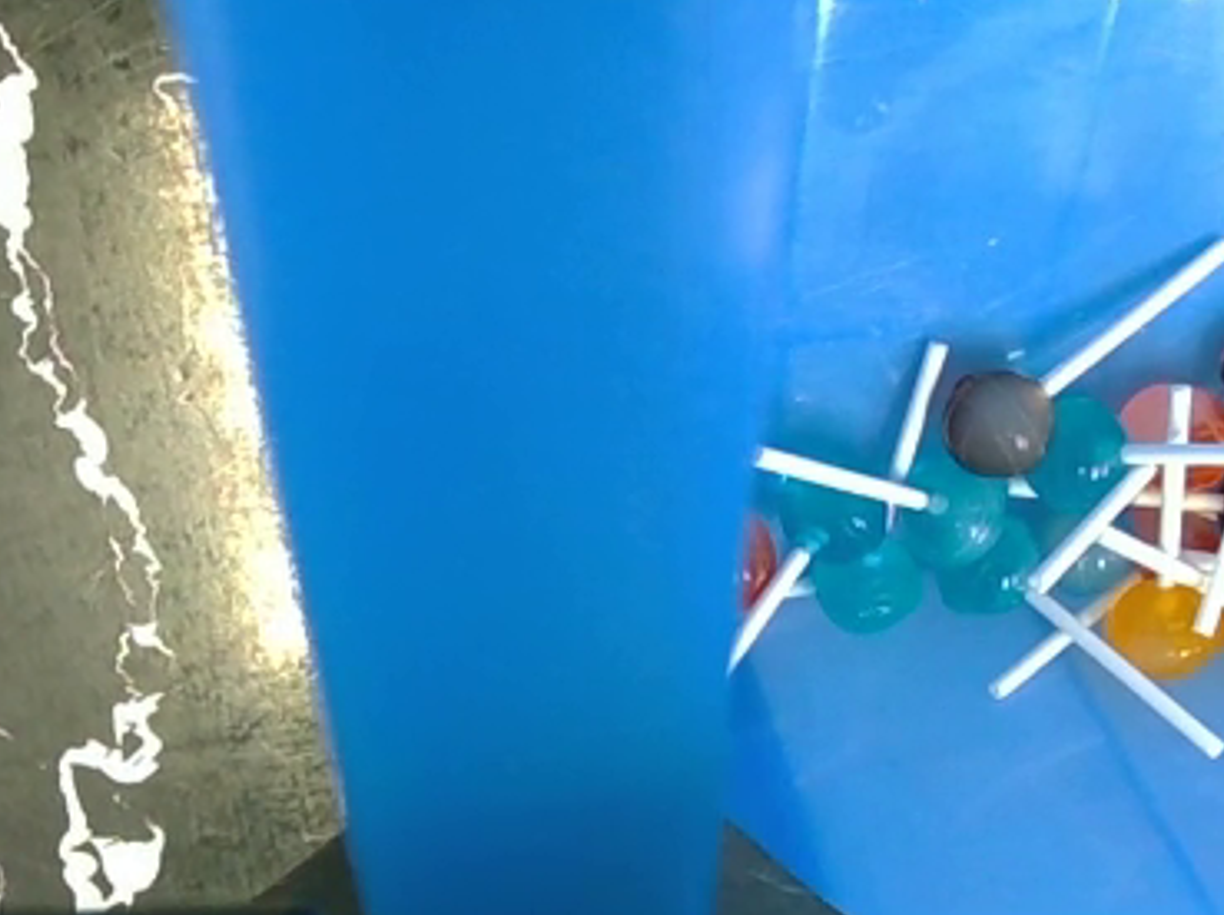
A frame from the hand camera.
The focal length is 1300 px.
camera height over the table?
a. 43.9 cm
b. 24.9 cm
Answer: b
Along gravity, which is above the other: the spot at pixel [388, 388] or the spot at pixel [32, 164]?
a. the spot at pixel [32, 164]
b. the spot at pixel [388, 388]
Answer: b
